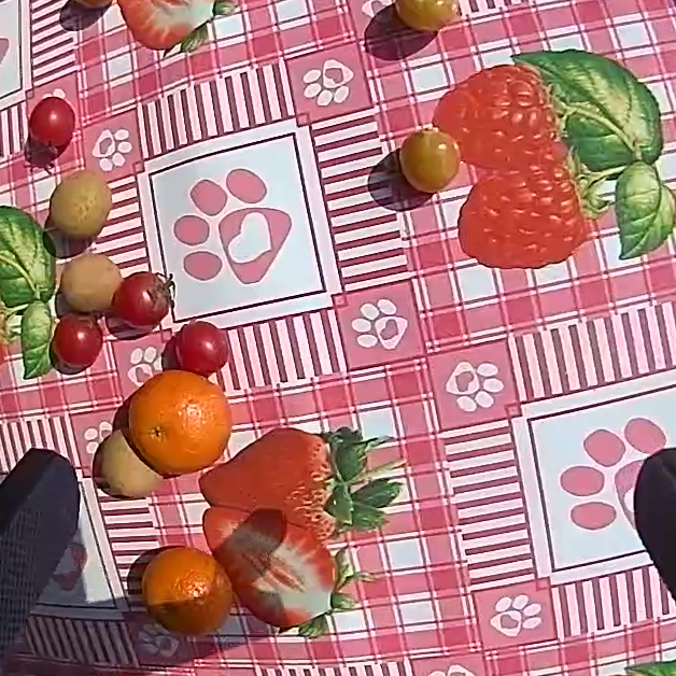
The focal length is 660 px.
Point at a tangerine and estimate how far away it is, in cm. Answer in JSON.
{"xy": [175, 418], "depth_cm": 22.7}
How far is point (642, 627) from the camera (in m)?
0.218
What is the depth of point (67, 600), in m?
0.268
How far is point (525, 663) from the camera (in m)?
0.226
